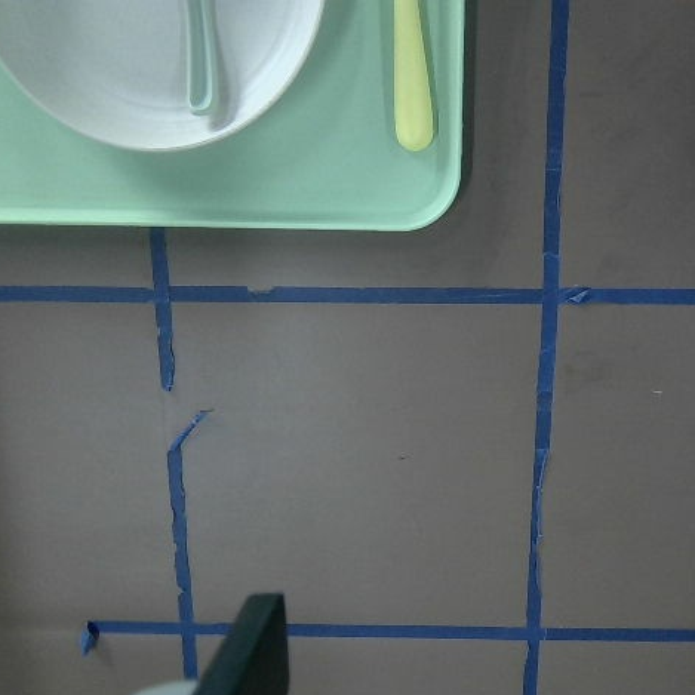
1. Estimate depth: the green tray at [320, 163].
41 centimeters
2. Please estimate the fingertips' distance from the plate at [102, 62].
39 centimeters
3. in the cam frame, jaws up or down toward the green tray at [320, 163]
up
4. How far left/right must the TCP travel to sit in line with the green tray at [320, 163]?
9 centimeters left
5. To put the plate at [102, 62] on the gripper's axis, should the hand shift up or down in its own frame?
up
